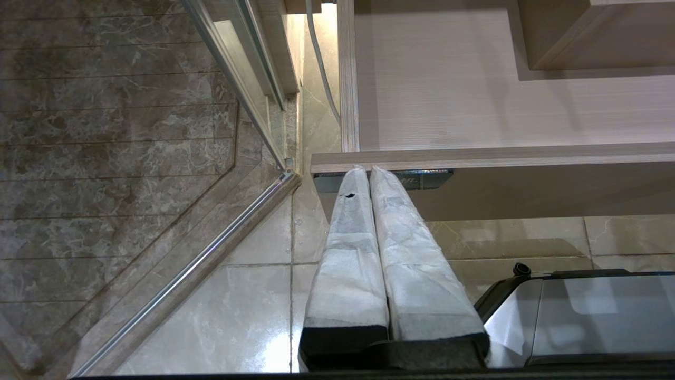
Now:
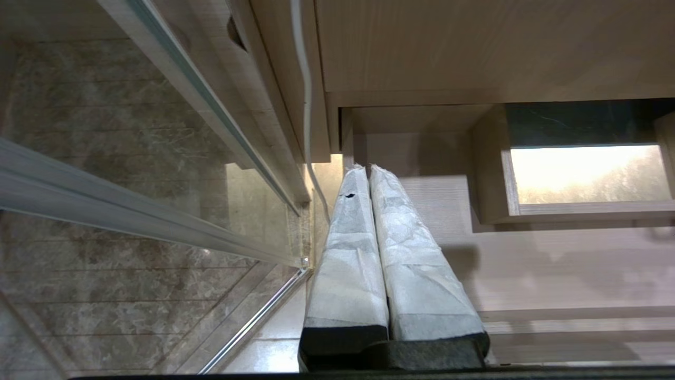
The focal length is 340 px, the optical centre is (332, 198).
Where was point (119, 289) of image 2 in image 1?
[53, 203]
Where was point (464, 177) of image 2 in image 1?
[504, 12]
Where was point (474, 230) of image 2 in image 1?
[521, 78]
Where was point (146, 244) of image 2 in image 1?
[90, 149]
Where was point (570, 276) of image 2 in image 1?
[662, 136]
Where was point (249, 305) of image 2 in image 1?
[217, 220]
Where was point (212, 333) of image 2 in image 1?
[168, 254]
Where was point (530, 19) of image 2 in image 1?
out of view
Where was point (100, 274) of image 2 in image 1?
[30, 185]
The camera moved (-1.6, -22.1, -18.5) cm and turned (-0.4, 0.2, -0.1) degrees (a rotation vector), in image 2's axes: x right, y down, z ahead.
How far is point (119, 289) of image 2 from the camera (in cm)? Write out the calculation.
Same point in image 1: (53, 203)
Lens distortion: small
With the camera's turn undone = (53, 203) rotated by (0.4, -0.2, 0.1) degrees = (51, 200)
Disparity in y = 200 - 289 = -89 px
Pixels from centre = 200 - 198 = 2 px
Depth = (focal length * move down - pixels from centre * move ahead) / disparity = (340 * (-22.1) - 2 * (-18.5)) / (-89) = (-7514 - (-37)) / (-89) = -7477 / (-89) = 84.0 cm
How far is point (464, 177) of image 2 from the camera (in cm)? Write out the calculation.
Same point in image 1: (504, 12)
Lens distortion: small
With the camera's turn undone = (504, 12) rotated by (0.4, -0.2, 0.1) degrees = (503, 10)
Disparity in y = 10 - 177 = -167 px
Pixels from centre = 10 - 198 = -188 px
Depth = (focal length * move down - pixels from centre * move ahead) / disparity = (340 * (-22.1) - (-188) * (-18.5)) / (-167) = (-7514 - 3478) / (-167) = -10992 / (-167) = 65.8 cm
